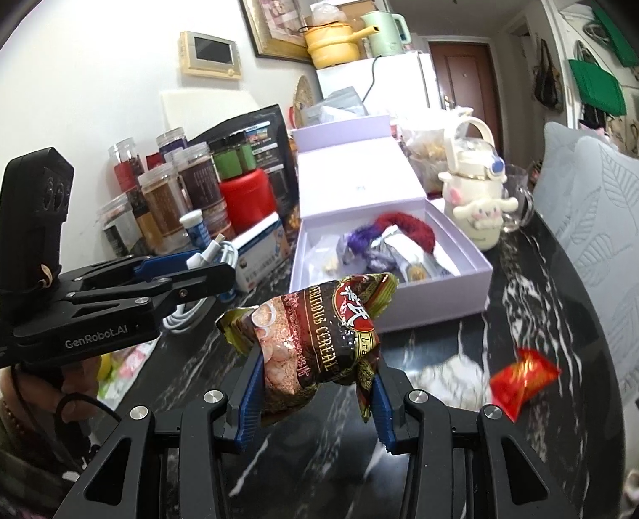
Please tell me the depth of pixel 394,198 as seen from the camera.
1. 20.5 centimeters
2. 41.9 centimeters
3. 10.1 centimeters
2. 41.9 centimeters
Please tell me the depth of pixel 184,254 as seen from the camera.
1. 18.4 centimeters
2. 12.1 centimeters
1. 18.4 centimeters
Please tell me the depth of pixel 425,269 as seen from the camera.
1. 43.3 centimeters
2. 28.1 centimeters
2. 28.1 centimeters
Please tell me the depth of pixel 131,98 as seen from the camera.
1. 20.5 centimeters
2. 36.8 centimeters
2. 36.8 centimeters
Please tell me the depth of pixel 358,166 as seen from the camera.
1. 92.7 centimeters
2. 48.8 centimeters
2. 48.8 centimeters
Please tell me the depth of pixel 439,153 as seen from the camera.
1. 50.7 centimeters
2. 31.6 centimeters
1. 50.7 centimeters
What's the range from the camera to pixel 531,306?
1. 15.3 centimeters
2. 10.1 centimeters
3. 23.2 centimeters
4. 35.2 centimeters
3. 23.2 centimeters
